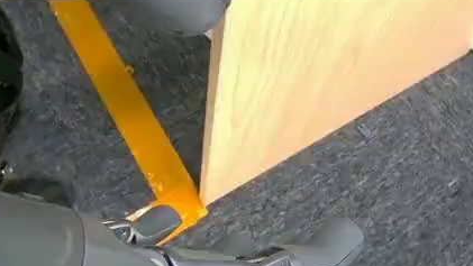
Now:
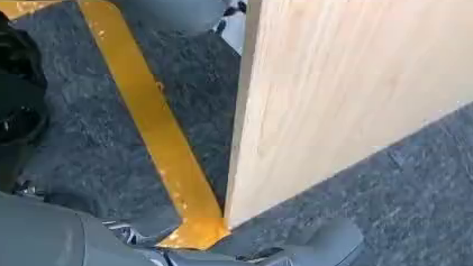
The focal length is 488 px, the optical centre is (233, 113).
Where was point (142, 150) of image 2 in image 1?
[115, 134]
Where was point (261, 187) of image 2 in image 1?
[234, 164]
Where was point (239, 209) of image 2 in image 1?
[214, 185]
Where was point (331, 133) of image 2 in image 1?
[300, 103]
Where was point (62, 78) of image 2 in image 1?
[30, 66]
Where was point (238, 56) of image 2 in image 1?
[207, 39]
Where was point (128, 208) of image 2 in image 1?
[104, 190]
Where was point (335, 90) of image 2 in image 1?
[302, 58]
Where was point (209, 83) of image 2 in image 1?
[179, 65]
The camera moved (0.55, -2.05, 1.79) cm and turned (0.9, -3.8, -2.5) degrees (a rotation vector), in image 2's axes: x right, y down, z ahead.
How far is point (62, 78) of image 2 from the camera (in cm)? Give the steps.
In image 1: (30, 66)
Lens distortion: small
Without the rotation = (30, 66) rotated by (-0.9, 3.8, 2.5) degrees = (69, 67)
Parallax in y = 67 − 78 = -11 px
Pixels from centre = 67 − 113 = -46 px
Depth = (focal length × move down − pixels from centre × move ahead) ÷ parallax = (488 × (-2.05) − (-46) × 1.79) ÷ (-11) = (-1000.4 − (-82.34)) ÷ (-11) = -918.06 ÷ (-11) = 83.5 cm
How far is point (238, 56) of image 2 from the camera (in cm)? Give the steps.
In image 1: (207, 39)
Lens distortion: small
Without the rotation = (207, 39) rotated by (-0.9, 3.8, 2.5) degrees = (242, 47)
Parallax in y = 47 − 56 = -9 px, too small to triangulate
Depth by eye ≈ 87.0 cm
